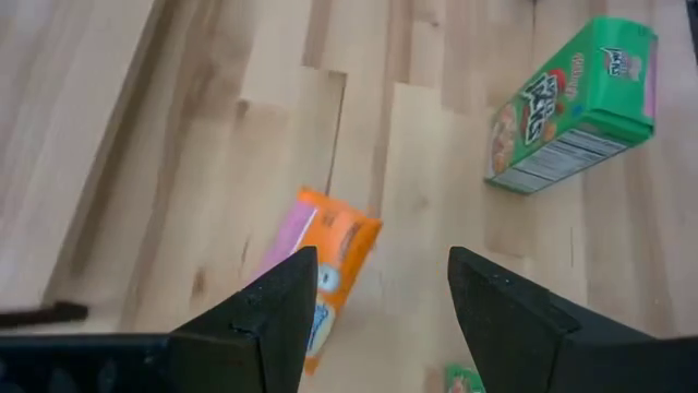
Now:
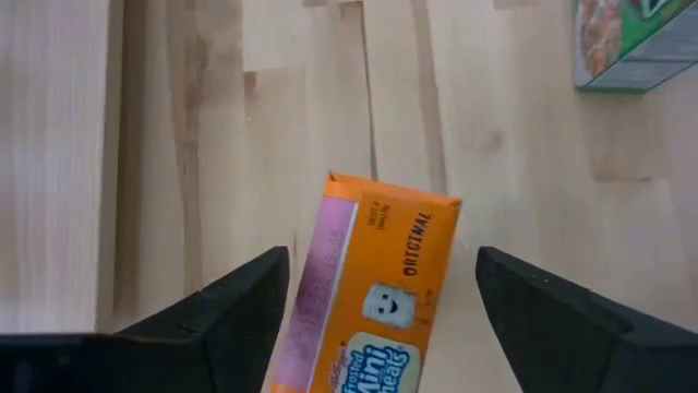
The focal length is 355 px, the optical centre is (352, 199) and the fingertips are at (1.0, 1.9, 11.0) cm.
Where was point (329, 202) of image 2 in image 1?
[301, 205]
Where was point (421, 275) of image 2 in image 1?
[347, 262]
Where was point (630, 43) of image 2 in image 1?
[517, 157]
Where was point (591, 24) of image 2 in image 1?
[499, 138]
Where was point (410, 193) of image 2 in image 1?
[352, 209]
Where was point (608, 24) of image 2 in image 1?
[507, 141]
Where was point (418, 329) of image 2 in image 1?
[339, 294]
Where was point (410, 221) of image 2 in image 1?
[348, 226]
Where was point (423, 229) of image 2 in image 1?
[354, 234]
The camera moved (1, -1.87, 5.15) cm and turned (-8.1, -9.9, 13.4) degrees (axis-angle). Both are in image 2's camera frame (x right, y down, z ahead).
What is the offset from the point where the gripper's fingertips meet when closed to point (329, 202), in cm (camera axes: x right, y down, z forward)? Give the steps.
Match in image 1: (301, 205)
Lens distortion: small
With the camera's turn undone = (301, 205) rotated by (8.1, 9.9, -13.4) degrees = (359, 160)
Shift in y = 160 - 202 = -42 px
Pixels from centre = 160 - 199 = -39 px
Depth = (focal length × move down - pixels from centre × move ahead) / shift = (355 × (-1.87) - (-39) × 5.15) / (-42) = (-663.85 - (-200.85)) / (-42) = -463 / (-42) = 11.0 cm
Right of the camera = (x - centre x) × depth / focal length = (329 - 352) × 11.0 / 355 = -0.7 cm
Down from the camera = (y - centre y) × depth / focal length = (202 - 199) × 11.0 / 355 = 0.1 cm
Offset = (right, down, depth) - fingertips = (-0.7, 0.1, 11.0) - (1.0, 1.9, 11.0) = (-1.7, -1.8, 0.0) cm
Between the fingers? maybe
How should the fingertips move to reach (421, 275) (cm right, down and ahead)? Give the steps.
Match in image 1: (347, 262)
Lens distortion: small
With the camera's turn undone = (347, 262) rotated by (8.1, 9.9, -13.4) degrees = (417, 204)
Shift in y = 204 - 275 = -71 px
Pixels from centre = 204 - 199 = 5 px
Depth = (focal length × move down - pixels from centre × move ahead) / shift = (355 × (-1.87) - 5 × 5.15) / (-71) = (-663.85 - 25.75) / (-71) = -689.6 / (-71) = 9.7 cm
Right of the camera = (x - centre x) × depth / focal length = (421 - 352) × 9.7 / 355 = 1.9 cm
Down from the camera = (y - centre y) × depth / focal length = (275 - 199) × 9.7 / 355 = 2.1 cm
Offset = (right, down, depth) - fingertips = (1.9, 2.1, 9.7) - (1.0, 1.9, 11.0) = (0.9, 0.2, -1.3) cm
Between the fingers? yes
